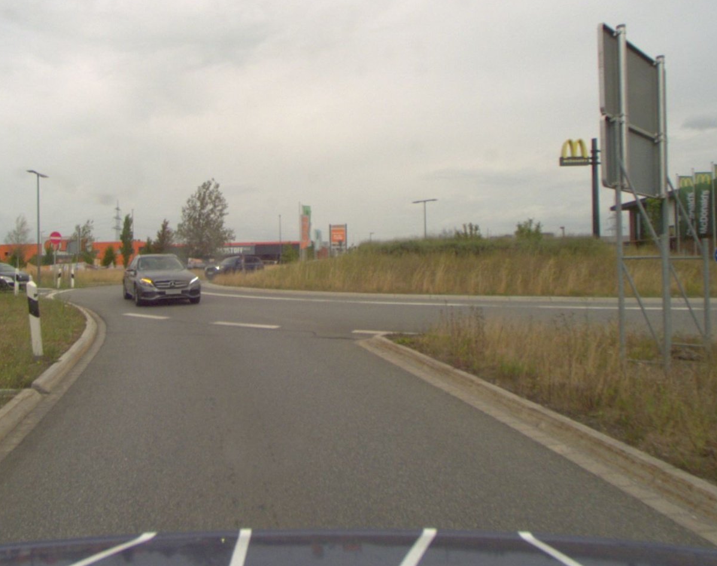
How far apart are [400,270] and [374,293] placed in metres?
3.80

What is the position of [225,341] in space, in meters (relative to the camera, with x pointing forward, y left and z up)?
(9.52, 2.45, -1.06)

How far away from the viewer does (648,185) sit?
697 cm

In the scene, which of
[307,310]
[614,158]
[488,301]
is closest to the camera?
[614,158]

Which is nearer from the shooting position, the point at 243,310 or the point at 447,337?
the point at 447,337

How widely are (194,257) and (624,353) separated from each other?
184 feet

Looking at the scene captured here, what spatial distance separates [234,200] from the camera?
2294 inches

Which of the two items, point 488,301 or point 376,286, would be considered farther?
point 376,286

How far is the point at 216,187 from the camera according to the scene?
5938cm

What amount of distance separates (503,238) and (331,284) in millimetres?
12891

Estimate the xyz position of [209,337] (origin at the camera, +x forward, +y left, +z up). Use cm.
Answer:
(980, 283, -103)

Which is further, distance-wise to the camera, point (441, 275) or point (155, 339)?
point (441, 275)

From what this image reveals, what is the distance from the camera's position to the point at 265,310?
1415cm

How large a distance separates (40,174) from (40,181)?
45 centimetres

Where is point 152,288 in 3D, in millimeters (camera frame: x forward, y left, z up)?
(13824, 5611, -164)

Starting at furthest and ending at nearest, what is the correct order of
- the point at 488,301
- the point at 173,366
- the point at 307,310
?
1. the point at 488,301
2. the point at 307,310
3. the point at 173,366

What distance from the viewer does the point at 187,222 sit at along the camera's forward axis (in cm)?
5739

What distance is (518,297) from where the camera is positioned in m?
16.8

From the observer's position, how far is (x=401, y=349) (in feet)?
27.4

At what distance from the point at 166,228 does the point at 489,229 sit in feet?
150

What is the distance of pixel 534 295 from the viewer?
17.0 meters

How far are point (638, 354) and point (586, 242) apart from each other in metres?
18.3

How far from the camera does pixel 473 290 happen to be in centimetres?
1694
